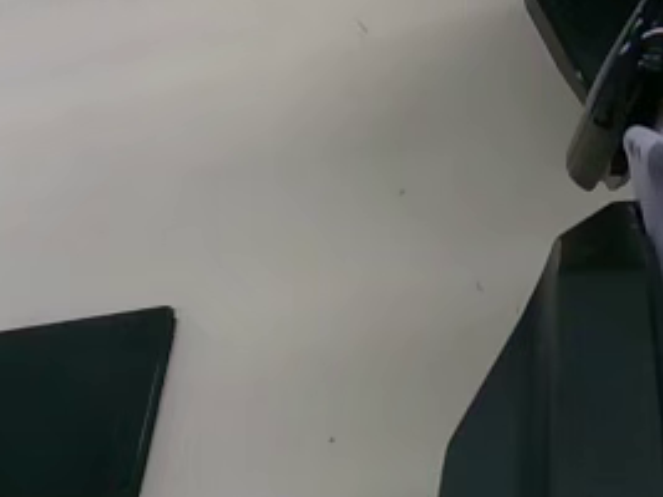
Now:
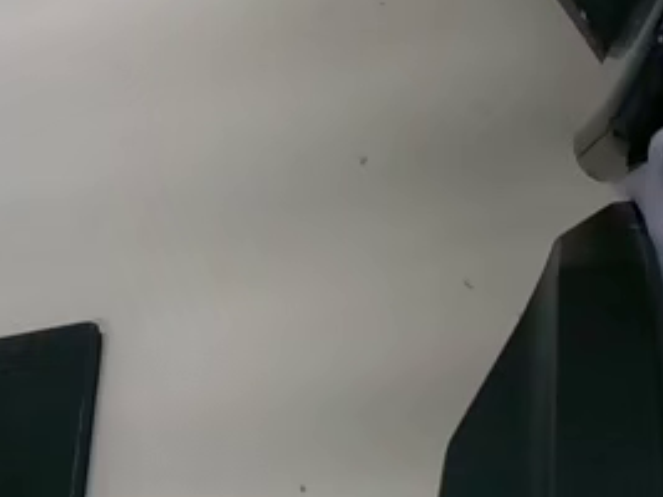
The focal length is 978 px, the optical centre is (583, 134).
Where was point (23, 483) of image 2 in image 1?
[99, 435]
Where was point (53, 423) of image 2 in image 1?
[129, 389]
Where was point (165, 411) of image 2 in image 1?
[222, 382]
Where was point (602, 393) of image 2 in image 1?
on the gripper
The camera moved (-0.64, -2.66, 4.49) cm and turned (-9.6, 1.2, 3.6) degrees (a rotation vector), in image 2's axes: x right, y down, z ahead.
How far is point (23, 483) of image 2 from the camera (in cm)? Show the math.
Same point in image 1: (99, 435)
Lens distortion: too large to triangulate
Estimated depth ≈ 17.4 cm
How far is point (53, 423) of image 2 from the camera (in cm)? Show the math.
Same point in image 1: (129, 389)
Lens distortion: small
Corrected for the turn = (129, 389) rotated by (9.6, -1.2, -3.6) degrees = (130, 249)
Parallax in y = 249 - 423 = -174 px
Pixels from centre = 249 - 134 = 115 px
Depth = (focal length · move down - pixels from centre · move ahead) / parallax = (978 · (-2.66) - 115 · 4.49) / (-174) = (-2601.48 - 516.35) / (-174) = -3117.83 / (-174) = 17.9 cm
